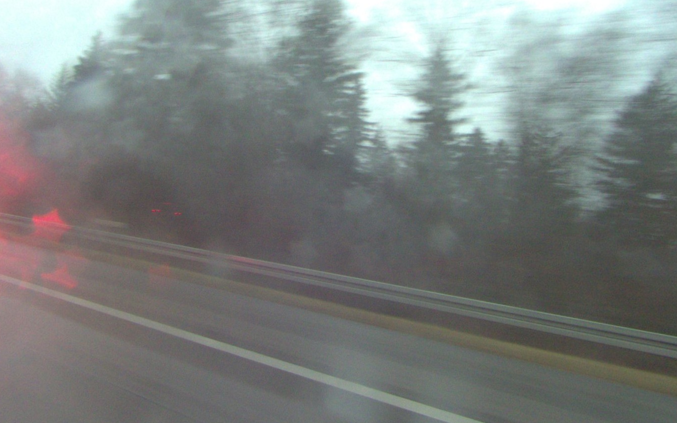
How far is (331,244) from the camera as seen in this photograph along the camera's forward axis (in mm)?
41763

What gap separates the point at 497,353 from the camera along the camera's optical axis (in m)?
8.16

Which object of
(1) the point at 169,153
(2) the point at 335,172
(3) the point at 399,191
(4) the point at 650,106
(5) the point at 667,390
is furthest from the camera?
(3) the point at 399,191

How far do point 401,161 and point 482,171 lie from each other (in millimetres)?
18965

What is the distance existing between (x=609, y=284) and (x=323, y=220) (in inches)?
877

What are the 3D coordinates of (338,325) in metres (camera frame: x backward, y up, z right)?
(-8.79, -1.98, -0.01)

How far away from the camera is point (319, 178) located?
35.4 meters

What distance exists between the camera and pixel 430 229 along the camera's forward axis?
38.9 metres

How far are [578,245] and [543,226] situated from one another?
1544mm

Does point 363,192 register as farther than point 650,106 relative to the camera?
Yes

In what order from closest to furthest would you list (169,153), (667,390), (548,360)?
1. (667,390)
2. (548,360)
3. (169,153)

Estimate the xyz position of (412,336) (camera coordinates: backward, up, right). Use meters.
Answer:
(-8.77, -2.15, 1.29)

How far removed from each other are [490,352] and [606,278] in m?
8.79

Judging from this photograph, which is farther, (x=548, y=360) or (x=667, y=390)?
(x=548, y=360)

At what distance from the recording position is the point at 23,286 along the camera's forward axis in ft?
26.0

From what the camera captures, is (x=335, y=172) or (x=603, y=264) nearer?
(x=603, y=264)

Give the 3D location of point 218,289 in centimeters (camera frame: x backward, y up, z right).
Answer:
(-1097, -169, -274)

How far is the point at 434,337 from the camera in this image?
28.7ft

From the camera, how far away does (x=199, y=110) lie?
18.0 metres

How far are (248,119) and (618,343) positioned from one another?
15097 millimetres

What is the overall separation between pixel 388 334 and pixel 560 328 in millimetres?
2790

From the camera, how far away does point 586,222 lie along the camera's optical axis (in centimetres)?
1226

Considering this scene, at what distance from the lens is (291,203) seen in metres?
34.2
